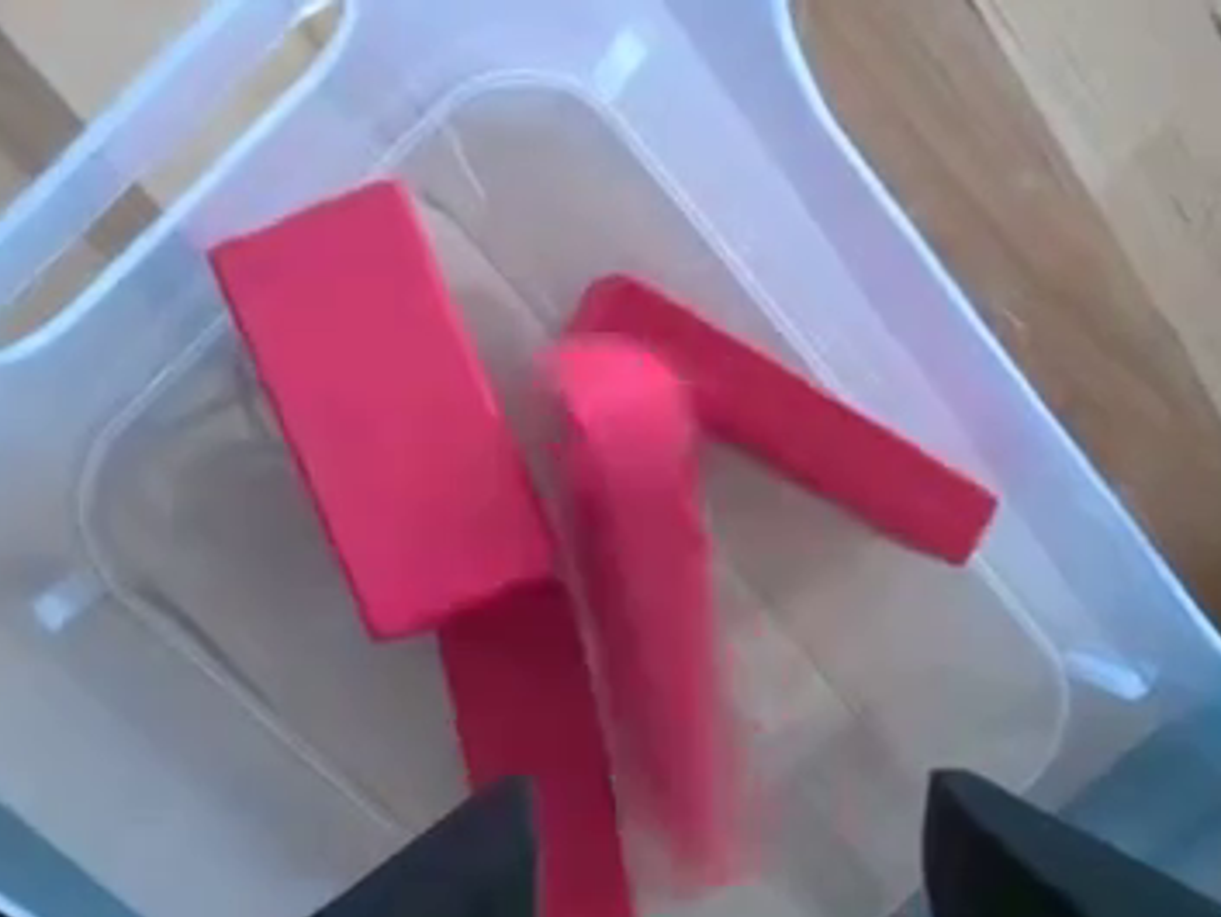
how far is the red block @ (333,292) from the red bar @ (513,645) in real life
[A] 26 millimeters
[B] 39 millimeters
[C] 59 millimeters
C

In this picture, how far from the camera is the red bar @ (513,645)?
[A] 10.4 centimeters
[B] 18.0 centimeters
B

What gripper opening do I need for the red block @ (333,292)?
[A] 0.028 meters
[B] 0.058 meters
A

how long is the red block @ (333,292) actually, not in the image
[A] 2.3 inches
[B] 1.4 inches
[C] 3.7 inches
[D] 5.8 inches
A

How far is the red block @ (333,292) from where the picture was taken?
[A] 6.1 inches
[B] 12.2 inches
A

